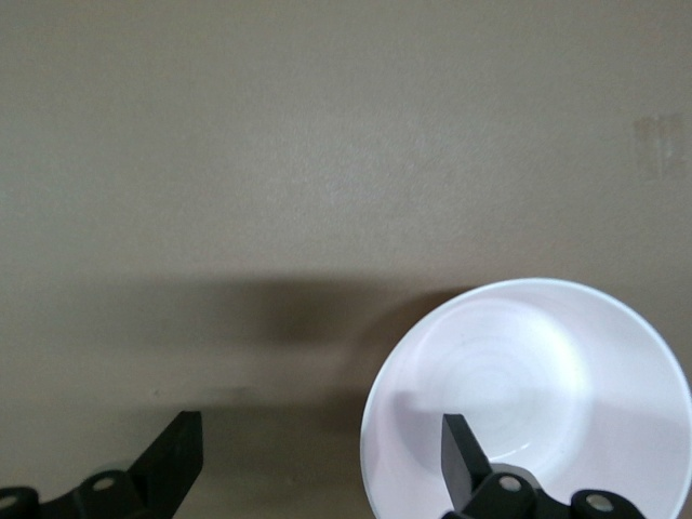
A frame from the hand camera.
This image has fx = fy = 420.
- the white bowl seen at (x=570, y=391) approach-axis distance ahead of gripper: 2.4 cm
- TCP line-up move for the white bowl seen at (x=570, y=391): 11.0 cm to the right, 0.3 cm up
